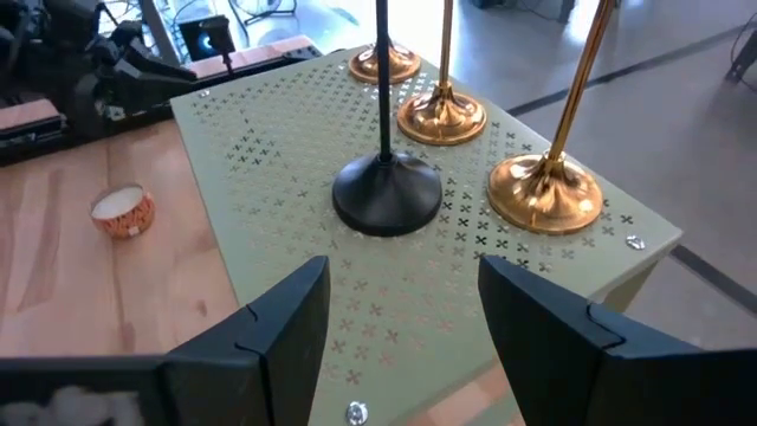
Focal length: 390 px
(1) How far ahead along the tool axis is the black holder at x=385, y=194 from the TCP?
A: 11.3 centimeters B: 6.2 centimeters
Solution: A: 11.3 centimeters
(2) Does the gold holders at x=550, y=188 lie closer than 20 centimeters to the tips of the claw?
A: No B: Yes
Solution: B: Yes
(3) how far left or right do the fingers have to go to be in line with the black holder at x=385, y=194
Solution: left by 0.6 centimeters
